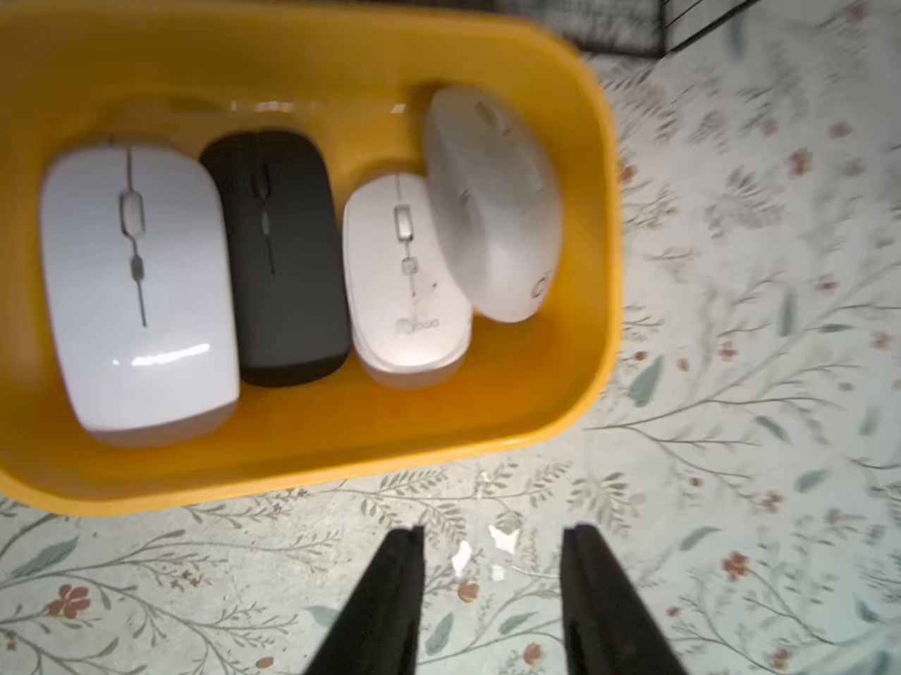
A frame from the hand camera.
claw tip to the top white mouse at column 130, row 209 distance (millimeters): 168
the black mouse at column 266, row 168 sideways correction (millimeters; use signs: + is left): 95
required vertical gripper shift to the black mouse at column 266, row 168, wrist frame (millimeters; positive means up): 35
